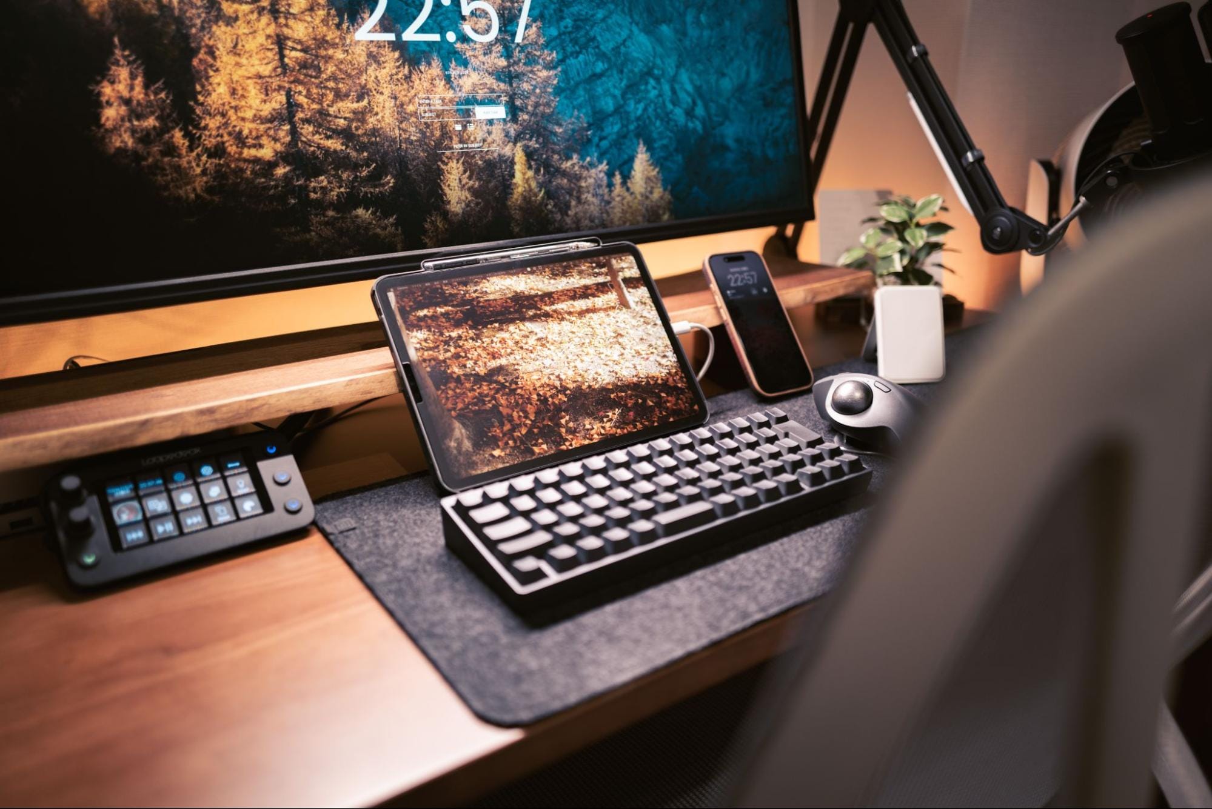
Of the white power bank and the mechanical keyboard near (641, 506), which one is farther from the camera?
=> The farther one is the white power bank.
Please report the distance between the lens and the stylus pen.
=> It's roughly 81.7 cm from the lens.
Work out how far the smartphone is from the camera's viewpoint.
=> Looks like 92.3 cm.
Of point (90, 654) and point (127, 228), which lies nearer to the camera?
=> Point (90, 654) is closest.
